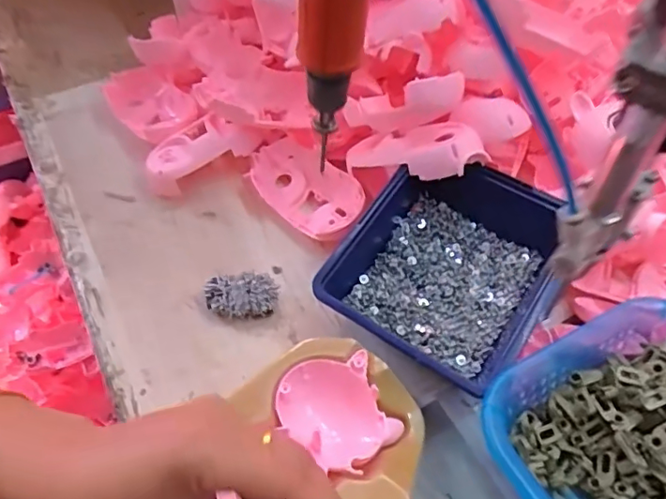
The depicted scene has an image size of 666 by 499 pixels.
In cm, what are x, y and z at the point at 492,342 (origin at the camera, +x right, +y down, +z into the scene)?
(11.6, 6.8, 39.3)

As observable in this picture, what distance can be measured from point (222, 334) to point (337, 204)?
14.9 cm

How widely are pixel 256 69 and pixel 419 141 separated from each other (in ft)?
0.601

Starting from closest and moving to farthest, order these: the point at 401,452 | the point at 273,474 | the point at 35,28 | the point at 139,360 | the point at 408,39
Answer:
the point at 273,474 → the point at 401,452 → the point at 139,360 → the point at 408,39 → the point at 35,28

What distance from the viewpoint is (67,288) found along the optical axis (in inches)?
32.30

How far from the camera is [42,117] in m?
0.555

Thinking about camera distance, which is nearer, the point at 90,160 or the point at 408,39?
the point at 408,39

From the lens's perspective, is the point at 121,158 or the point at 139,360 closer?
the point at 139,360

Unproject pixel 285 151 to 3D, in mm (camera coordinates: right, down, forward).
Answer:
(-44, -91, 504)

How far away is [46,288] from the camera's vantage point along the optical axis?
824 millimetres

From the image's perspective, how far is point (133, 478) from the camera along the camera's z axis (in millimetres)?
225

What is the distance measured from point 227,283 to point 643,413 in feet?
0.986

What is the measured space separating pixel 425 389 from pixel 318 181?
0.687 feet

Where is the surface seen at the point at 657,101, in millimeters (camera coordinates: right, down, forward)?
(89, -41, 148)

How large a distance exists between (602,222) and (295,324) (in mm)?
269

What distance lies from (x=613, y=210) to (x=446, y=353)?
0.218 meters

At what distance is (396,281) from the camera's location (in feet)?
1.406

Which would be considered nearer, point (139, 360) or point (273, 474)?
point (273, 474)

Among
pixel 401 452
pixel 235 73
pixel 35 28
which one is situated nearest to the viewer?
pixel 401 452

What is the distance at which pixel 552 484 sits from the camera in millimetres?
342

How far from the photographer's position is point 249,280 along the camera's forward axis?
419 mm

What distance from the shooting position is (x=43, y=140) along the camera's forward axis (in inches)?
20.99

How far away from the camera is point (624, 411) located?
1.155 feet
